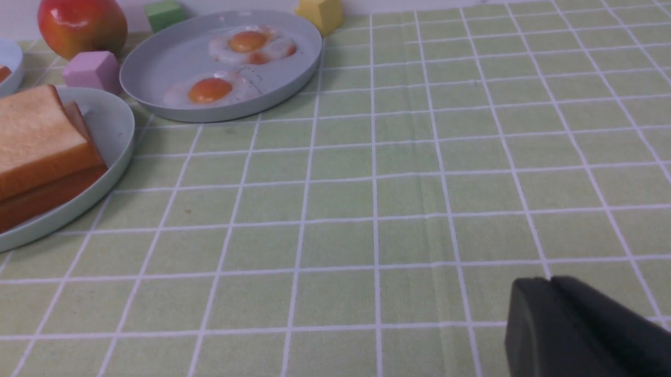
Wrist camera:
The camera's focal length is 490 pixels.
**Who is nearer to the camera, the spot at (540,223) or the spot at (330,163)?**
spot at (540,223)

**how far apart the spot at (71,293) and the spot at (330,163)
(Unit: cm)**
18.6

**distance camera the spot at (340,328)
(Unit: cm)**
26.4

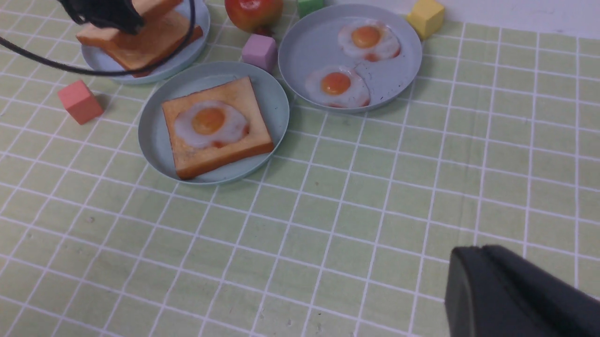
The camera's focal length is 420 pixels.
**Who is nearer to the camera, the spot at (11,151) or the spot at (320,211)?**
spot at (320,211)

**how far apart the spot at (385,308) and the spot at (116,313)
(Unit: cm)**
26.9

**distance camera the spot at (116,313)
(Unit: cm)**
43.3

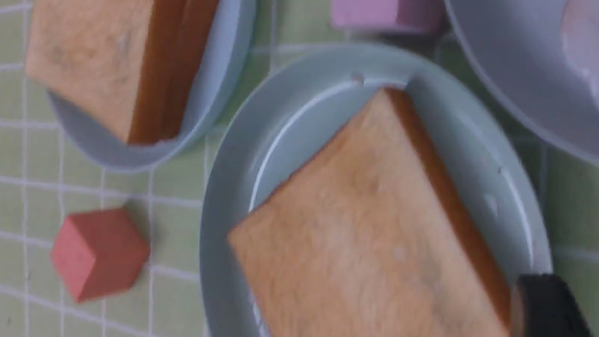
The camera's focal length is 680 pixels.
**Who is nearer to the camera, the spot at (107,133) or the spot at (21,323)?**
spot at (107,133)

**how far apart the spot at (64,116) and the spot at (295,89)
(Unit: cm)**
18.8

**distance camera the spot at (553,43)
(Unit: cm)**
24.1

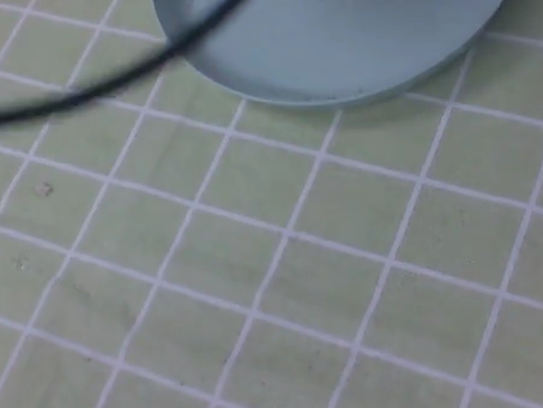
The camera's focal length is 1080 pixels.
**Who is nearer to the camera, the spot at (387,291) or the spot at (178,39)?**
spot at (387,291)

**how far apart the spot at (189,156) and the spot at (387,291)
(Unit: cm)**
11.9

**distance camera the spot at (199,400)
(Unit: cm)**
45.4

